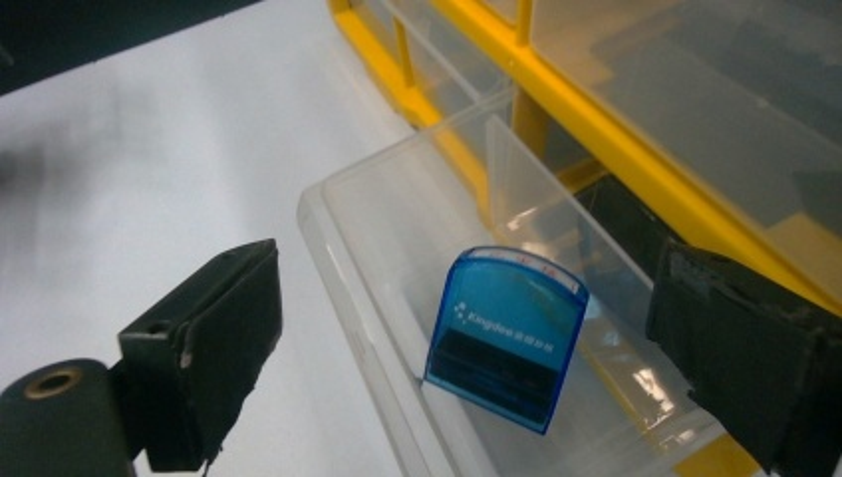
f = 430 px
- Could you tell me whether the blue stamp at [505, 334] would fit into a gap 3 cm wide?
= no
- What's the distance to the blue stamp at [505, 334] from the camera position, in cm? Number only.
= 15.0
